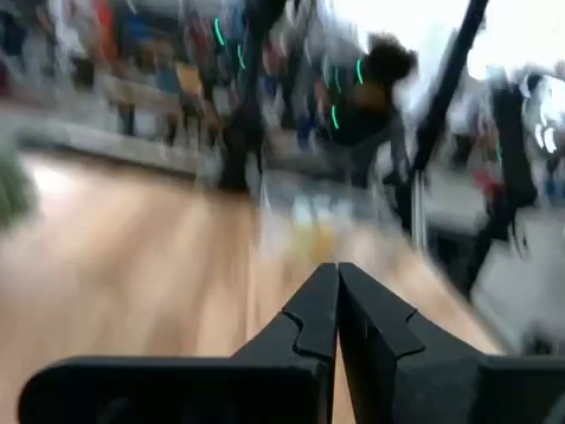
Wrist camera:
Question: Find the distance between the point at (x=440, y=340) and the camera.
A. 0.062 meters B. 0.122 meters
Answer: A

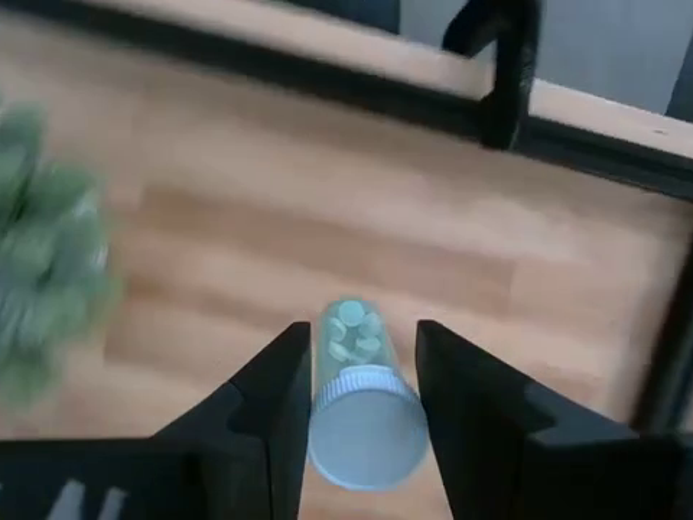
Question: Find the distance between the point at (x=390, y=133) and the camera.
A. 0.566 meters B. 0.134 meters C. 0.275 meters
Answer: C

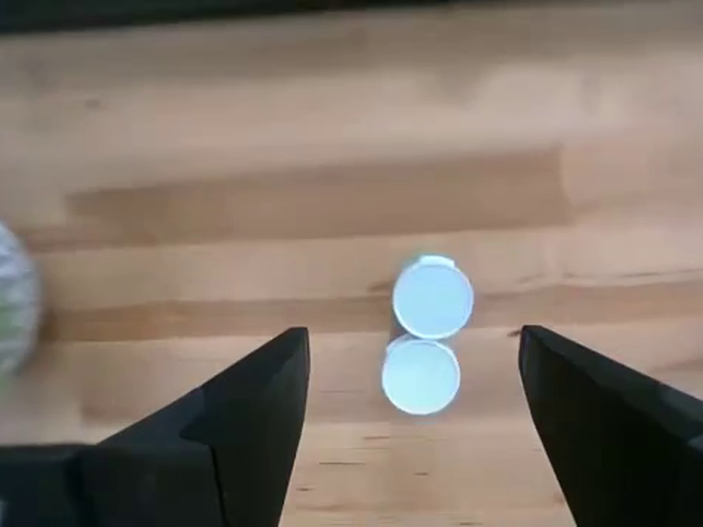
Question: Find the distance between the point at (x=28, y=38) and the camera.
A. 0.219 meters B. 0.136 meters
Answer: A

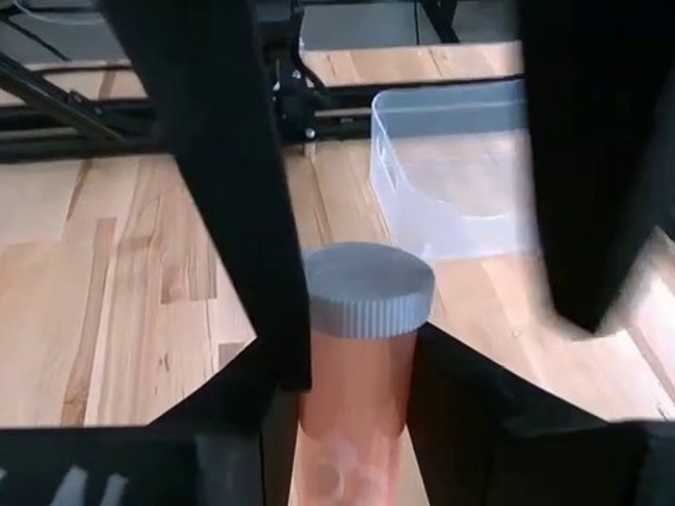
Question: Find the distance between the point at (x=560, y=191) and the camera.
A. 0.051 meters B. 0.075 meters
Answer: B

